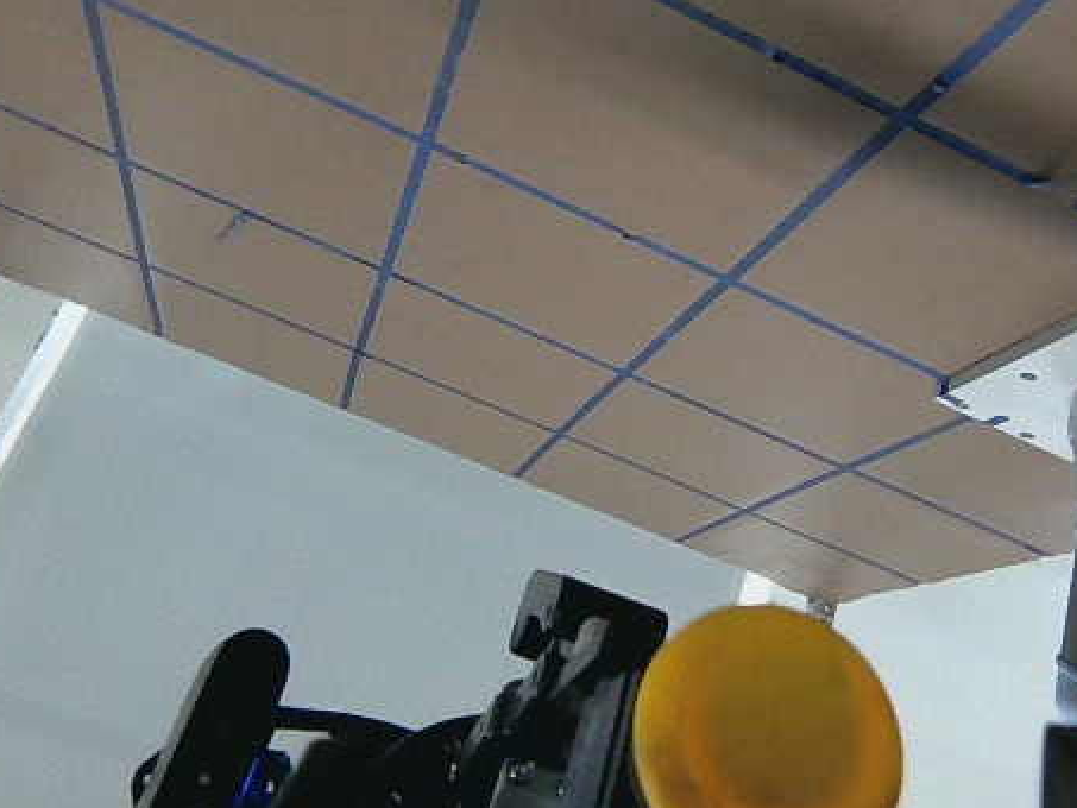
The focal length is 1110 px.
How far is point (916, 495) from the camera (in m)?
1.105
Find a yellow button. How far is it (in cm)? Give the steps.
Position in the image: (769, 756)
Edge pixels: (633, 752), (899, 752)
Span in pixels = 899 - 633 = 266 px
Actual span ≈ 3.9 cm
Distance = focal length · actual span / span in pixels = 1110 · 3.9 / 266 = 16.3 cm
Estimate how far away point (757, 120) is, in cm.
64.7
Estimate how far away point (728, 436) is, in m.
1.115
